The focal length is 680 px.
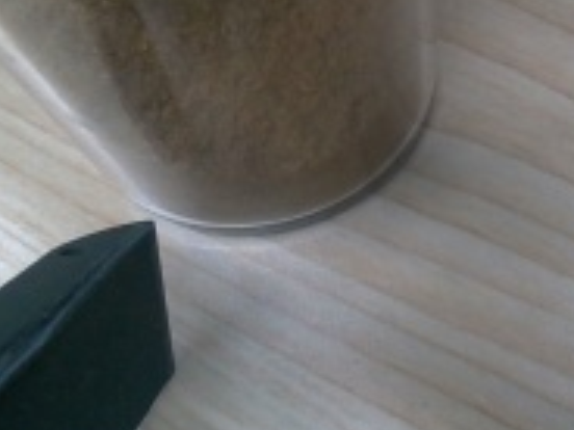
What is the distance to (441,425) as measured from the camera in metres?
0.10

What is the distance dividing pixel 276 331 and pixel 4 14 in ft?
0.20

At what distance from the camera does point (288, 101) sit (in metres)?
0.09

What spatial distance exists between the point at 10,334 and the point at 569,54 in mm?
111

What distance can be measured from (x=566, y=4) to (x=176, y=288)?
0.320ft

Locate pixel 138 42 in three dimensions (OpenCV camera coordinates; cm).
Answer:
(-1.6, -1.9, 7.8)

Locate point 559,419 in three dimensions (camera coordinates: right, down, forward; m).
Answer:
(0.042, 0.032, 0.099)

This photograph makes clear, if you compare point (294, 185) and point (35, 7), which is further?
point (294, 185)

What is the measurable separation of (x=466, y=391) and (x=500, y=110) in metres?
0.06

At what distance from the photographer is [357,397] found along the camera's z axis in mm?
107

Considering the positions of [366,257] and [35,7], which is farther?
[366,257]

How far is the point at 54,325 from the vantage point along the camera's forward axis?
0.228ft

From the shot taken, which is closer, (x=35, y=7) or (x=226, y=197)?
(x=35, y=7)

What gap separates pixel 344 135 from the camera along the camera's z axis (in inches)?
4.05

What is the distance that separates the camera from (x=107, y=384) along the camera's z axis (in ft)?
0.25

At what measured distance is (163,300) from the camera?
0.09 metres

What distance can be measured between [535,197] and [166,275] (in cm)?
6.6

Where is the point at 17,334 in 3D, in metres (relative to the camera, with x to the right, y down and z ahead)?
(-0.023, 0.011, 0.067)

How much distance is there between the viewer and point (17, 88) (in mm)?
149

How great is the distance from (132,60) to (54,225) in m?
0.06

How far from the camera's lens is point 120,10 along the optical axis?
0.242ft
